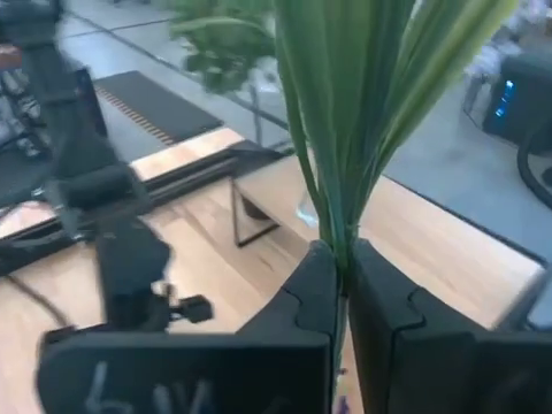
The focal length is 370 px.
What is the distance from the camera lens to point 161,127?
2.71 m

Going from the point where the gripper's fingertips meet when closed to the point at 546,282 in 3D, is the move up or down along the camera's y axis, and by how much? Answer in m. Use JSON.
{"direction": "down", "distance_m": 0.075}

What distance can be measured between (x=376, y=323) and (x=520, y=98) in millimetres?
3382

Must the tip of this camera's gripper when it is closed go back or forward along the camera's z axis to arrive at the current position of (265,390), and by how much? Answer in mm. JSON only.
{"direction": "back", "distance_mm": 75}

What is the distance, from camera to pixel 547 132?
2606 millimetres

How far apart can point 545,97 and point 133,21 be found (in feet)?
14.39

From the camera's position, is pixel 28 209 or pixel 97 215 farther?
pixel 28 209

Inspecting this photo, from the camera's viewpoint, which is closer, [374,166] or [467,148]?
[374,166]

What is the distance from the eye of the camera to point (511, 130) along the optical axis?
2.88 m

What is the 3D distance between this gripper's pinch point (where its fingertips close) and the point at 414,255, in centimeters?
38.1

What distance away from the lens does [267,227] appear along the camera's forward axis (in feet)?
2.36

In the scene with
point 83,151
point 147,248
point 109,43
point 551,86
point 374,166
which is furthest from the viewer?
point 109,43

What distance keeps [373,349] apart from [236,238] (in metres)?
0.63

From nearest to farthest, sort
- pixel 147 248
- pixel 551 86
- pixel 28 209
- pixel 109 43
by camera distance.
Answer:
pixel 147 248
pixel 28 209
pixel 551 86
pixel 109 43

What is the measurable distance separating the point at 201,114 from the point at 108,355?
9.786ft

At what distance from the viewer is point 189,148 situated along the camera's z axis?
0.93m

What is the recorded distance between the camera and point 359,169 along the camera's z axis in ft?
0.34

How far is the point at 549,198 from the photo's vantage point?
2215mm

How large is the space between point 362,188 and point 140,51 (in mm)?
4392

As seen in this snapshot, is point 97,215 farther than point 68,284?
No

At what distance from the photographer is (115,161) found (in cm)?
42.0

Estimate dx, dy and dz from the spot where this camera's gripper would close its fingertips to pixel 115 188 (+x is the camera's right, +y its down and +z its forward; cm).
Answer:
(-19.0, -3.9, 30.1)

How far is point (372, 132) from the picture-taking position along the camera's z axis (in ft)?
0.33

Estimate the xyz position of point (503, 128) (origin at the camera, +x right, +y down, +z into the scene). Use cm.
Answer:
(188.2, -65.3, 292.3)

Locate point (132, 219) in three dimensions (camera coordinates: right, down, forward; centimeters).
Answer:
(-13.7, 1.2, 36.2)

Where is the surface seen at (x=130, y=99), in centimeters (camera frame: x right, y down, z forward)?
(-119.5, -88.9, 310.2)

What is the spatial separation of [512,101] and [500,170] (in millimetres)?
693
